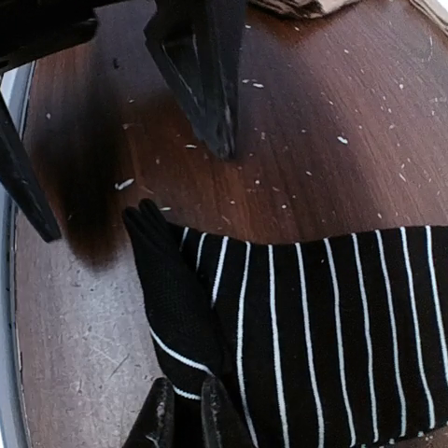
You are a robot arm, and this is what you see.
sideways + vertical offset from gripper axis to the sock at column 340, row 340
2.1 inches right, 0.4 inches up
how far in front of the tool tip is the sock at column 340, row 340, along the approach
about 0.4 inches
